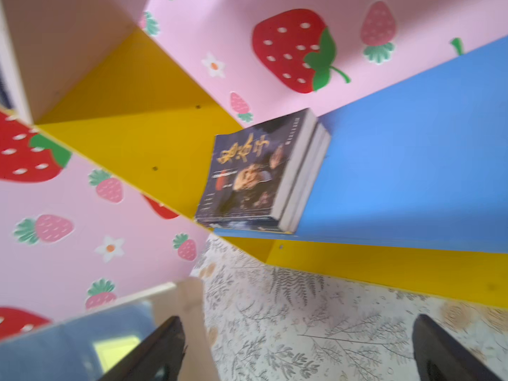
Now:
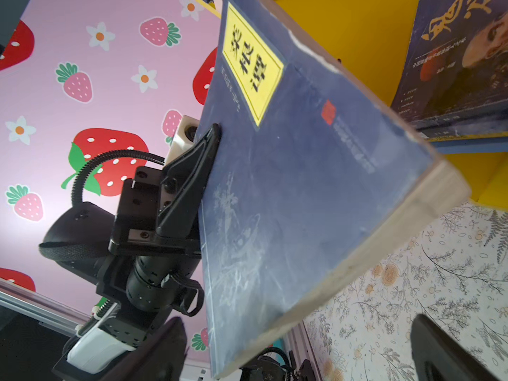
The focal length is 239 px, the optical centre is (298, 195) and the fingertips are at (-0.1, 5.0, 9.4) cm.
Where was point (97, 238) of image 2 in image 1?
out of view
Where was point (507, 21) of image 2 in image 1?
[249, 171]
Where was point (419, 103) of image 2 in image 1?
[214, 205]
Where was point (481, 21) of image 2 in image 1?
[242, 164]
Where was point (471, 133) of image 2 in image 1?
[238, 227]
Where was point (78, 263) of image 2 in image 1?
out of view
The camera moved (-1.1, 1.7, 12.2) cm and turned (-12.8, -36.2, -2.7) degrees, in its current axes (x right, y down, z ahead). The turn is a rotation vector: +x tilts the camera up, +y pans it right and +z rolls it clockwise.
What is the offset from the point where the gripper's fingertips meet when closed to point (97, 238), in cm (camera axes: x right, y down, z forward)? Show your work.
In image 1: out of view, so can't triangulate
Depth ≈ 21.9 cm
Right of the camera ≈ -18.5 cm
Down from the camera ≈ 3.8 cm
From the fingertips = (right, down, depth) − fingertips = (-18.5, 3.8, 21.9) − (-0.1, 5.0, 9.4) = (-18.4, -1.2, 12.5) cm
Between the fingers? no
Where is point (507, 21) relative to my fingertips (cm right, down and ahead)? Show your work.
In image 1: (249, 171)
Lens distortion: small
Corrected for the turn = (249, 171) rotated by (12.8, 36.2, 2.7) degrees = (413, 110)
Shift in x = 413 − 507 = -94 px
Pixels from centre = 413 − 298 = 115 px
Depth = (focal length × move right − pixels from centre × move ahead) / shift = (239 × (-1.1) − 115 × 12.2) / (-94) = (-262.9 − 1403) / (-94) = -1665.9 / (-94) = 17.7 cm
Right of the camera ≈ 15.5 cm
Down from the camera ≈ -12.1 cm
From the fingertips = (right, down, depth) − fingertips = (15.5, -12.1, 17.7) − (-0.1, 5.0, 9.4) = (15.6, -17.1, 8.3) cm
Between the fingers? no
